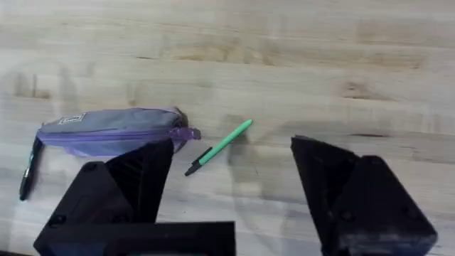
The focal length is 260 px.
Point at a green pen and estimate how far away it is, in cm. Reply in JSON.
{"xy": [218, 148], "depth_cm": 43.6}
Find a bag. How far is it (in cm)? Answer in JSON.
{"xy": [114, 131], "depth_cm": 36.2}
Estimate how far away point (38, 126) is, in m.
0.488
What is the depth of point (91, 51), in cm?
48.5
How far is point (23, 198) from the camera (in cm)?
47.2
